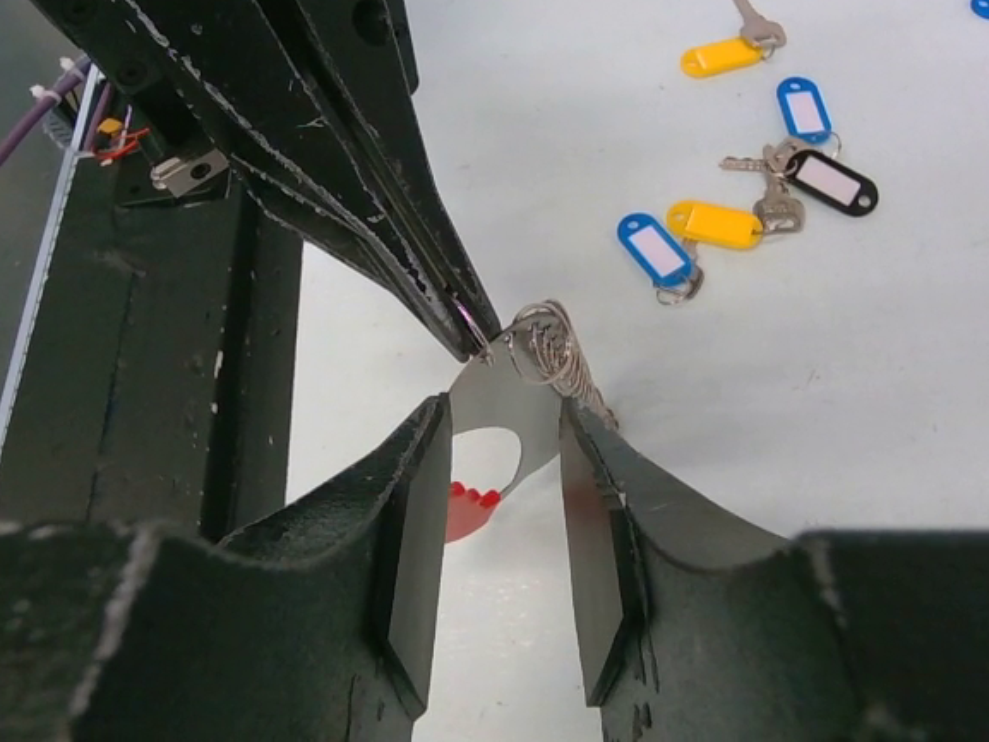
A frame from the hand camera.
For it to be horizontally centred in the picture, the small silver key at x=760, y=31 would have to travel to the left.
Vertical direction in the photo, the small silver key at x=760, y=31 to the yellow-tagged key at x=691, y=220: down.
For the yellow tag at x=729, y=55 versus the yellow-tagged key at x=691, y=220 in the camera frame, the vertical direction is up.
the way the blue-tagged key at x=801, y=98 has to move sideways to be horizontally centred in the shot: left.
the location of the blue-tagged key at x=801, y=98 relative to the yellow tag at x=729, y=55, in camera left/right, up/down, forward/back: 3 cm right, 3 cm down and 2 cm back
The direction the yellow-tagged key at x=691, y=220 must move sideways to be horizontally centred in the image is left.
